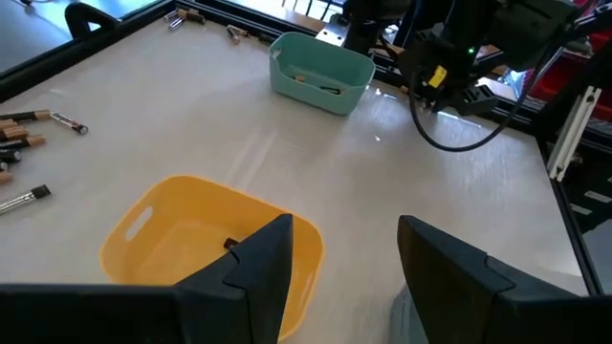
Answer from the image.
how far left or right do the fingers have to go to be in line with the small orange plastic tray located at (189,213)

12.6 centimetres to the left.

Along the approach axis, how far is the small orange plastic tray ahead of the jaws?

17.2 centimetres.

